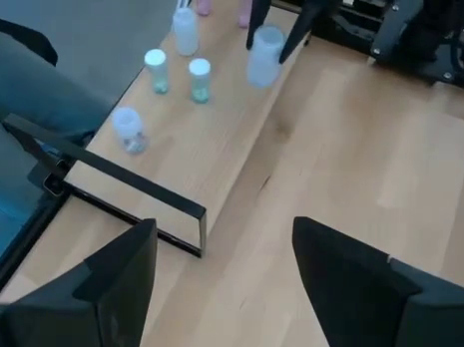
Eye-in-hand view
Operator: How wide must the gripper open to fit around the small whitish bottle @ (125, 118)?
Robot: roughly 3.1cm
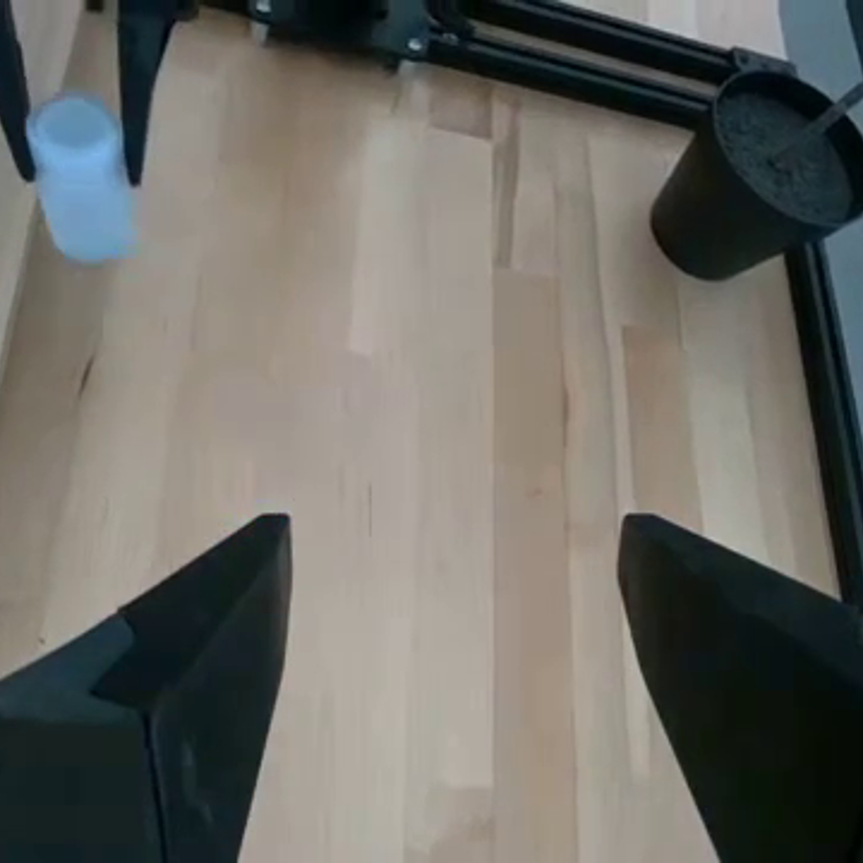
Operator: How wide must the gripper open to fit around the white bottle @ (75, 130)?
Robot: roughly 3.1cm
